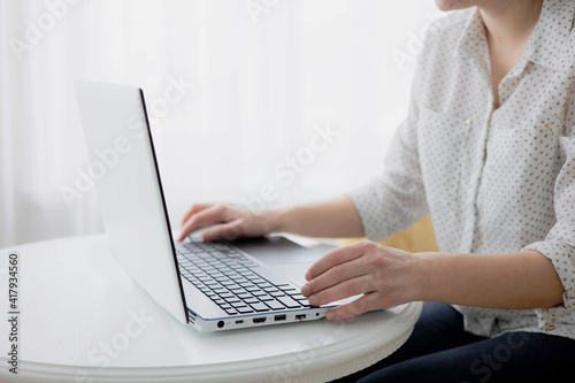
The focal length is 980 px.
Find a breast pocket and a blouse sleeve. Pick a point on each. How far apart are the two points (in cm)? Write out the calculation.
Breast pocket: pixel (442, 156), depth: about 136.4 cm
Blouse sleeve: pixel (395, 186), depth: about 144.5 cm
Gap in the image plane: about 7.0 cm
Depth gap = 144.5 - 136.4 = 8.1 cm
Total distance = sqrt(gap in the image plane^2 + depth gap^2) = sqrt(7.0^2 + 8.1^2) = 10.7 cm
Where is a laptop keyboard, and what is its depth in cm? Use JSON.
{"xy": [234, 280], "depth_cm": 108.3}
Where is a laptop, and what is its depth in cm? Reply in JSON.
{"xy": [153, 244], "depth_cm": 97.3}
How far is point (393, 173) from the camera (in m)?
1.46
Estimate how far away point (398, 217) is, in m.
1.44
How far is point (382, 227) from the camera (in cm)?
142.8
